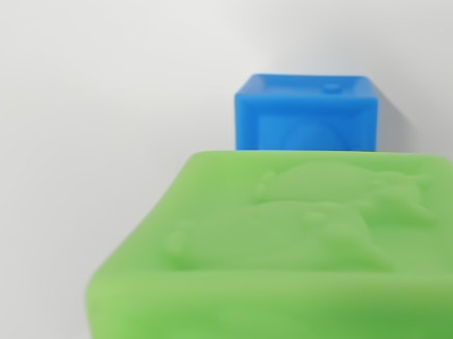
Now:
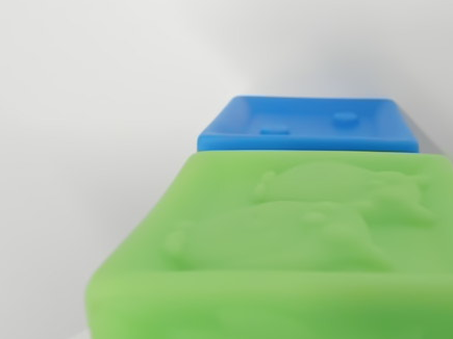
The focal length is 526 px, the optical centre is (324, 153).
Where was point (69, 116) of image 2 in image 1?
[134, 89]
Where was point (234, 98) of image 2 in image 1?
[253, 75]
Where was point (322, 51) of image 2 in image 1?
[315, 42]
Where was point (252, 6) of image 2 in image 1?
[266, 10]
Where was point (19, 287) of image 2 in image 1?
[93, 217]
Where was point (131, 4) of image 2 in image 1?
[181, 9]
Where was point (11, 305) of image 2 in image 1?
[87, 230]
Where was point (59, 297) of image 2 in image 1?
[123, 225]
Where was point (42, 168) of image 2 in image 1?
[114, 128]
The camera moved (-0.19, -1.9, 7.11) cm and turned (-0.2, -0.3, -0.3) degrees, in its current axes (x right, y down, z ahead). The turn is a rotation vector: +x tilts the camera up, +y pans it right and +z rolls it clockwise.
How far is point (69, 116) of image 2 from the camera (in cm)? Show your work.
Same point in image 1: (134, 89)
Lens distortion: small
Without the rotation = (134, 89) rotated by (0.2, 0.3, 0.3) degrees = (137, 86)
Disparity in x = 137 − 69 = 68 px
Pixels from centre = 137 − 324 = -187 px
Depth = (focal length × move right − pixels from centre × move ahead) / disparity = (526 × (-0.19) − (-187) × 7.11) / 68 = (-99.94 − (-1329.57)) / 68 = 1229.63 / 68 = 18.1 cm
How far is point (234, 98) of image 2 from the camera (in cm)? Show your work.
Same point in image 1: (253, 75)
Lens distortion: small
Without the rotation = (253, 75) rotated by (0.2, 0.3, 0.3) degrees = (256, 73)
Disparity in y = 73 − 98 = -25 px
Pixels from centre = 73 − 153 = -80 px
Depth = (focal length × move down − pixels from centre × move ahead) / disparity = (526 × (-1.9) − (-80) × 7.11) / (-25) = (-999.4 − (-568.8)) / (-25) = -430.6 / (-25) = 17.2 cm
